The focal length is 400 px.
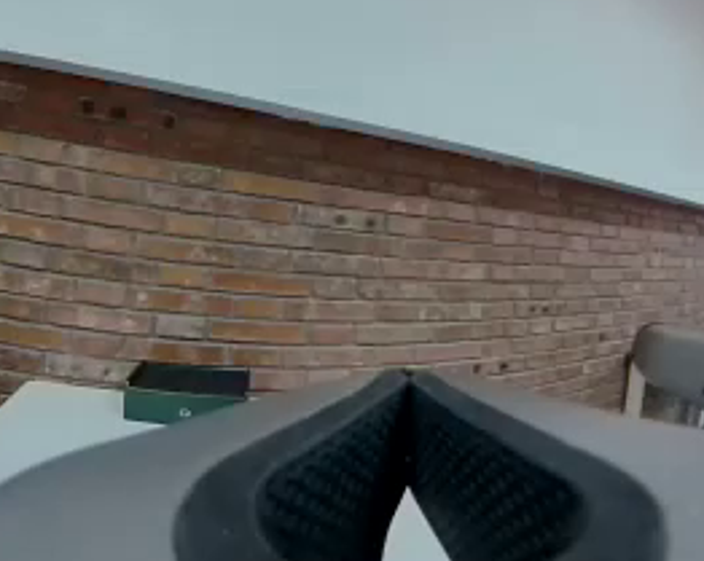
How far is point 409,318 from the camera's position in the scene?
116.8 centimetres

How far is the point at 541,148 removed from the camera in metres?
1.105

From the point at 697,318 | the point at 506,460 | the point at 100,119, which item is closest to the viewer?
the point at 506,460

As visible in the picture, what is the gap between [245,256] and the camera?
3.269 ft

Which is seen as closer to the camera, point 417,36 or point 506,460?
point 506,460

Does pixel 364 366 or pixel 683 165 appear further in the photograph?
pixel 683 165

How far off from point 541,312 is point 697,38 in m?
1.833

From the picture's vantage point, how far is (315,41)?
84.1 centimetres

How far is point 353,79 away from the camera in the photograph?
0.883m

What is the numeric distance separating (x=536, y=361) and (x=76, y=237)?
4.604 ft

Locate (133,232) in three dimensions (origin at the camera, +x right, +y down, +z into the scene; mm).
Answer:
(-507, -93, 903)

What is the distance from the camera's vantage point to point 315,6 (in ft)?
2.714

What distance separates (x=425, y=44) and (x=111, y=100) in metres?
0.809

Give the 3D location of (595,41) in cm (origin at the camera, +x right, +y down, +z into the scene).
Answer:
(90.5, -85.6, 116.3)

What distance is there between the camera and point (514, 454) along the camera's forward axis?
7.6 centimetres

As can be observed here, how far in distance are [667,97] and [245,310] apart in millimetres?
1886

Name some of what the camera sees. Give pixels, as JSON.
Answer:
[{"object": "table", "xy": [30, 438]}]

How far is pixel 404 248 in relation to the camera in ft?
3.737
